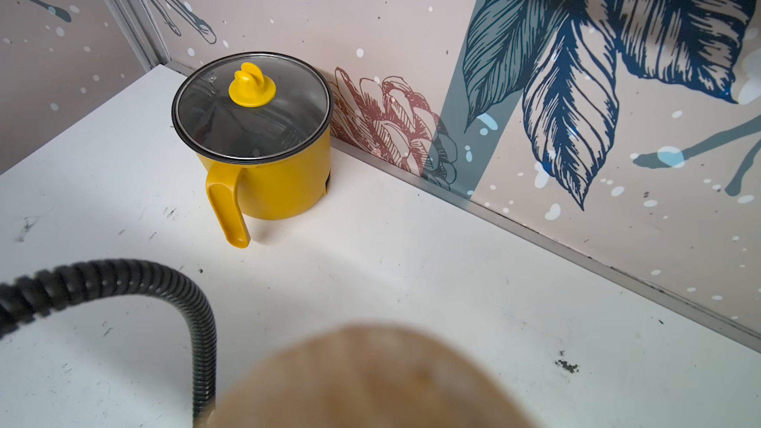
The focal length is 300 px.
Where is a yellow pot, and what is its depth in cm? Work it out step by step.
Location: (251, 116)
Opposite edges: (204, 166), (333, 105)
Size in pixels = sqrt((333 - 204)^2 + (166 - 105)^2) = 143 px
Real size ≈ 15.2 cm
Depth = focal length * real size / size in pixels = 300 * 15.2 / 143 = 31.9 cm
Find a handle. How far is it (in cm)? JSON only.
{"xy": [222, 178], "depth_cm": 29.3}
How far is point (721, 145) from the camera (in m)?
0.291
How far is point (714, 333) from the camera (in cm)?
39.1
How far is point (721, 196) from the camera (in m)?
0.322
